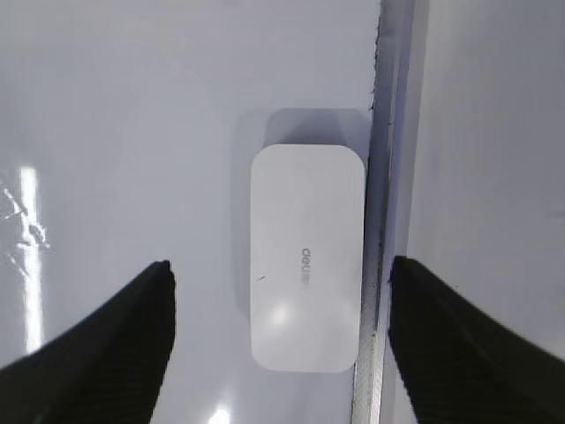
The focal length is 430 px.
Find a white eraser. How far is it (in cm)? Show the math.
Location: (306, 185)
Opposite edges: (302, 371), (309, 144)
Size in pixels = sqrt((309 - 302)^2 + (371 - 144)^2) = 227 px
True size: about 13.3 cm
Depth = focal length * true size / size in pixels = 430 * 13.3 / 227 = 25.2 cm
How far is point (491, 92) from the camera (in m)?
0.250
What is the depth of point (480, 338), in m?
0.080
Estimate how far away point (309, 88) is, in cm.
25.2
